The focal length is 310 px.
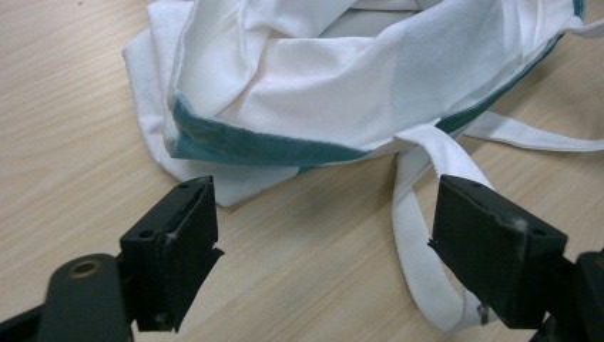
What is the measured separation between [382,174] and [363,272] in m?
0.065

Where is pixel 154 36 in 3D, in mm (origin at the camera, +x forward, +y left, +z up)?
(180, 86, 79)

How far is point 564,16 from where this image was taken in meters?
0.232

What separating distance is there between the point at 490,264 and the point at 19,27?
0.353 meters

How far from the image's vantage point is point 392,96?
0.176m

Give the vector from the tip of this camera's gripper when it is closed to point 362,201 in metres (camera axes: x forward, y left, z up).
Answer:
(0.077, -0.027, -0.012)

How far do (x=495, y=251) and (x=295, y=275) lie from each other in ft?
0.363

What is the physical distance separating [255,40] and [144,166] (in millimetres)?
104

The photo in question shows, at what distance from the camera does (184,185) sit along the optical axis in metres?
0.092

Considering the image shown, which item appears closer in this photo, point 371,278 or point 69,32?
point 371,278

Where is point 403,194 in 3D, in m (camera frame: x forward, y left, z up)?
(0.185, -0.062, -0.014)

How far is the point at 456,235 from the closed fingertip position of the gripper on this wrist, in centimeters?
4.4

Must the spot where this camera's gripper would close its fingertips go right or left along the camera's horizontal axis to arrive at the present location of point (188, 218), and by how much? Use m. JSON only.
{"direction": "left", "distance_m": 0.039}

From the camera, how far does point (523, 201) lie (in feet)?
0.634

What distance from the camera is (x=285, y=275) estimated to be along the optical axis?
165 mm

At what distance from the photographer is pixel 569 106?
0.238 metres

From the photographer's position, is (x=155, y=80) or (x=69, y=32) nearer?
(x=155, y=80)

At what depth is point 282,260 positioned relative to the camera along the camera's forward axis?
0.169 metres

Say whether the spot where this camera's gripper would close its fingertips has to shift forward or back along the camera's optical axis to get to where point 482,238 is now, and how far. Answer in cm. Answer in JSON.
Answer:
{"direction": "back", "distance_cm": 3.5}

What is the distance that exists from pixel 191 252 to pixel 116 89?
19.8 centimetres

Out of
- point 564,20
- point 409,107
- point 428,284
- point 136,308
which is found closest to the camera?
point 136,308

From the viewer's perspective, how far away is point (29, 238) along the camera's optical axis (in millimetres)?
168

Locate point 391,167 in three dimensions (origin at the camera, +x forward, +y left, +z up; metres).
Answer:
(0.203, -0.060, 0.002)

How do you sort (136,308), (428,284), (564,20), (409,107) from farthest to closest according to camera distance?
(564,20)
(409,107)
(428,284)
(136,308)

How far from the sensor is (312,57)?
0.564ft

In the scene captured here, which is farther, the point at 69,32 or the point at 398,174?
the point at 69,32

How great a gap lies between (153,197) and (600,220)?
27.5cm
